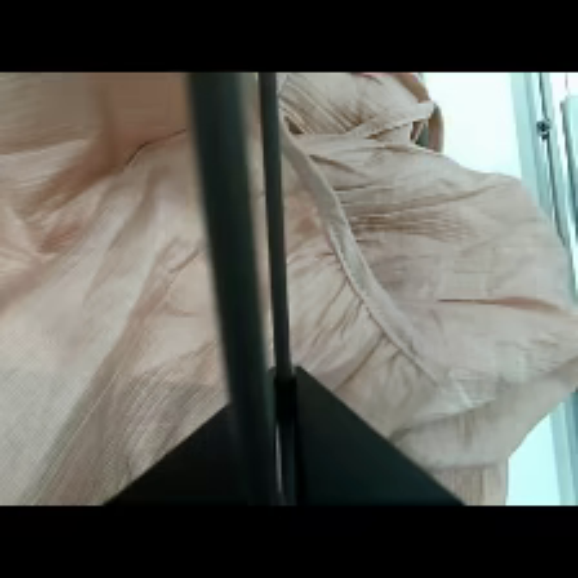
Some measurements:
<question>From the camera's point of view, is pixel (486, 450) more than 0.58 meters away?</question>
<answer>no</answer>
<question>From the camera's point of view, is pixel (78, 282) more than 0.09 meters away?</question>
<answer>yes</answer>
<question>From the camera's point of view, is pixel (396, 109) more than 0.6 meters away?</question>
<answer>no</answer>
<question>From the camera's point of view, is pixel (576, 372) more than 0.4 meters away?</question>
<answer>no</answer>
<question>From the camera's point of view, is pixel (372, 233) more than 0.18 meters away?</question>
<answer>yes</answer>
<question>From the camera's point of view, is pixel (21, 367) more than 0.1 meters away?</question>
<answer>yes</answer>
